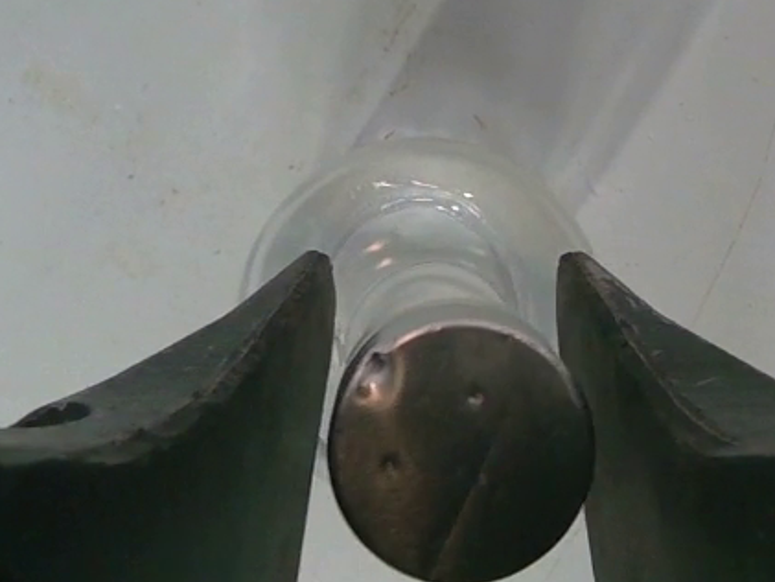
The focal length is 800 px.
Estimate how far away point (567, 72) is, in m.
0.332
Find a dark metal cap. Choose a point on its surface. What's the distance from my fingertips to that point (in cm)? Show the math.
Where the fingertips would meet: at (441, 272), depth ≈ 14.9 cm
Dark metal cap: at (462, 442), depth ≈ 9.5 cm
Ahead = object depth − fingertip depth = 9.5 − 14.9 = -5.4 cm
Right of the fingertips ≈ 0.3 cm
Down from the fingertips ≈ 1.4 cm
Distance = √(ahead² + right² + down²) = √((-5.4)² + 0.3² + 1.4²) = 5.6 cm
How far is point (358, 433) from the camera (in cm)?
9.6
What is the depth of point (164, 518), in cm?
6.6
